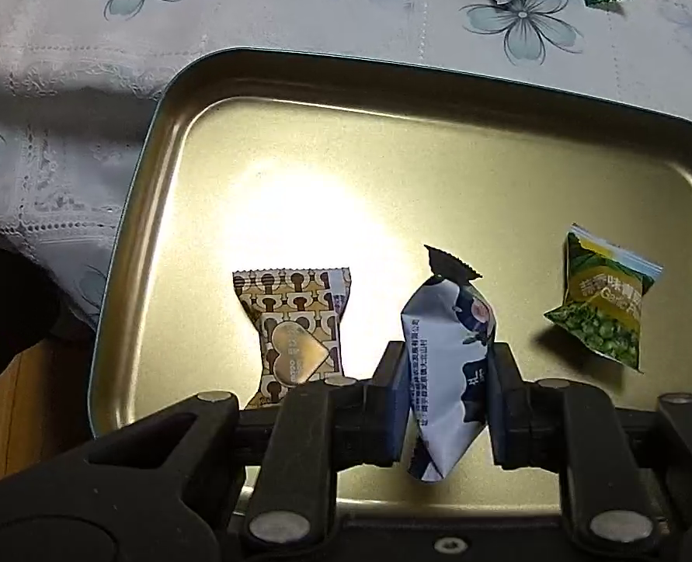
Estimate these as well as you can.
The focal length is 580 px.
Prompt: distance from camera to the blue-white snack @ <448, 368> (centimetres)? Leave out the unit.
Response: 14.3

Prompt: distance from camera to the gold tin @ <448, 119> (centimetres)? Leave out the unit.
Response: 29.0

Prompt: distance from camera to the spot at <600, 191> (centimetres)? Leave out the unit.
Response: 28.4

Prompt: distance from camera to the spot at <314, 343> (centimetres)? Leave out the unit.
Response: 23.8

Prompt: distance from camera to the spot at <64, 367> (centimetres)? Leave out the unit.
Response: 55.4

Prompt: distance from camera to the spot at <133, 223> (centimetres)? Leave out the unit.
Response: 25.3

